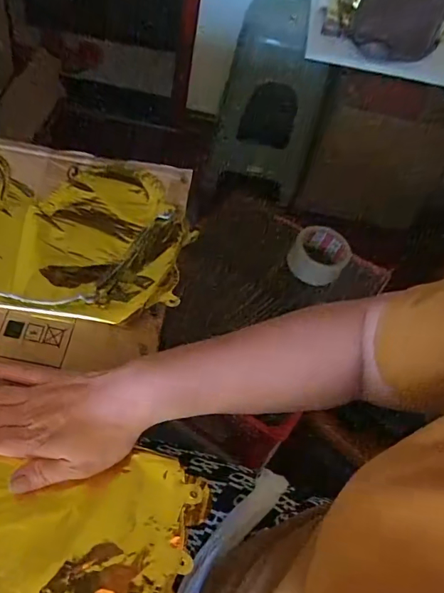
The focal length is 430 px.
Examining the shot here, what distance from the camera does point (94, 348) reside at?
1.253 ft

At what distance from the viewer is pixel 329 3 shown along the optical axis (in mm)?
1929

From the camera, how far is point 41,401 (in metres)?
0.307

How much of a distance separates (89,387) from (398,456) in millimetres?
207

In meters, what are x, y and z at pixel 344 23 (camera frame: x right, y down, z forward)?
(0.367, -0.849, 1.808)

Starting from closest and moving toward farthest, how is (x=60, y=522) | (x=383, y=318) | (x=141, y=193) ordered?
(x=60, y=522), (x=383, y=318), (x=141, y=193)

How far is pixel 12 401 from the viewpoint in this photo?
1.017ft

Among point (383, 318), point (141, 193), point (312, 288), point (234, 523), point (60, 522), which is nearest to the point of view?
point (60, 522)

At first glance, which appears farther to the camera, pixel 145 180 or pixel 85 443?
pixel 145 180

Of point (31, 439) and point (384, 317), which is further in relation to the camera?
point (384, 317)

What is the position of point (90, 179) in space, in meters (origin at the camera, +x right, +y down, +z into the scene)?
(-0.161, -0.131, 0.541)

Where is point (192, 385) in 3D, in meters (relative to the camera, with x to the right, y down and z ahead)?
(-0.023, 0.067, 0.311)

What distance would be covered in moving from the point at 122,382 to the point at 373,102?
1.579m

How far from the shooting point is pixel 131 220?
506 mm

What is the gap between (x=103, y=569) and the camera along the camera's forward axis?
0.857 feet

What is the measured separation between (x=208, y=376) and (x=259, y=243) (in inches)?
25.75

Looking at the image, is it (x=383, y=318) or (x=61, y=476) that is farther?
(x=383, y=318)

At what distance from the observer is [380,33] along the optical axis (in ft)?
6.567

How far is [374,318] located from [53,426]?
25.0 cm

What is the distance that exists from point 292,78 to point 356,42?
0.417 m

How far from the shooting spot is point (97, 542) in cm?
27.2

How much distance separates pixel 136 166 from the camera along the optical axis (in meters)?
0.576

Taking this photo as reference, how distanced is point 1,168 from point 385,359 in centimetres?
46.9
